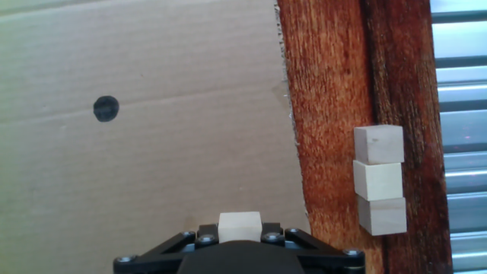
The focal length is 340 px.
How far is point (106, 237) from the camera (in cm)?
30.3
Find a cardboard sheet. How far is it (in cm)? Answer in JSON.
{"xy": [112, 183], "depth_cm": 29.9}
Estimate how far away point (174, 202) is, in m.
0.302
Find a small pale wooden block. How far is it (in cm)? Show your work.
Pixel: (383, 212)
Edges: (381, 200), (383, 235)
Size in pixels = sqrt((383 - 381)**2 + (235 - 200)**2) = 35 px
Physical size ~ 2.9 cm
Depth = focal length * physical size / size in pixels = 340 * 2.9 / 35 = 28.2 cm
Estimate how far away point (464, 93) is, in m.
0.313
